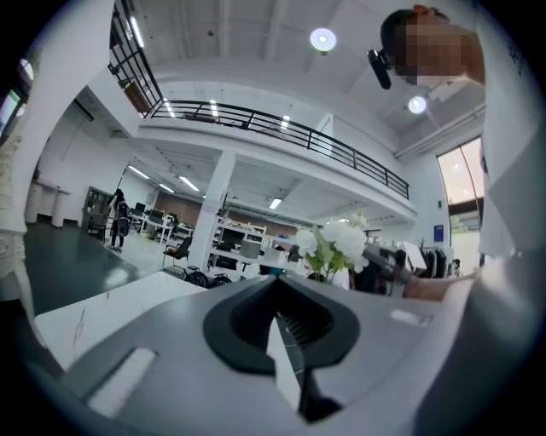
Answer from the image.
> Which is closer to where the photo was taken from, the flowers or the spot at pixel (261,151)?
the flowers
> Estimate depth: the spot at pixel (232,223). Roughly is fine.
2.1 m
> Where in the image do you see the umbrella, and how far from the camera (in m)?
I'd need a view that shows the umbrella, and this one doesn't.
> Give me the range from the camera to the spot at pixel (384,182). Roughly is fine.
3.1 m
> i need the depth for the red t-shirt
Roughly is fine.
I can't spot any red t-shirt.
